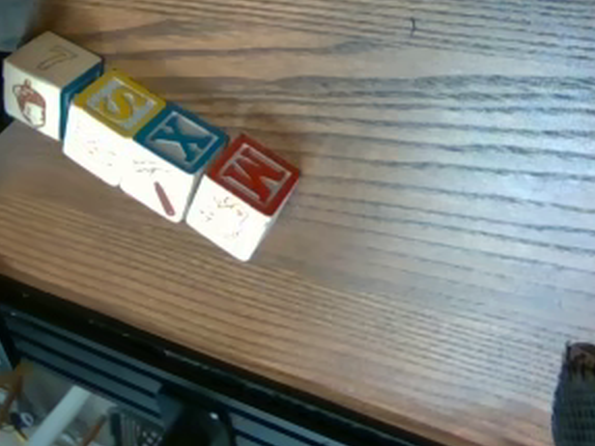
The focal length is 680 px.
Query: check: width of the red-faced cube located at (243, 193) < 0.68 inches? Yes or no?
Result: No.
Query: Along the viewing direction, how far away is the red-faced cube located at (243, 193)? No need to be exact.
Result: 10 inches.
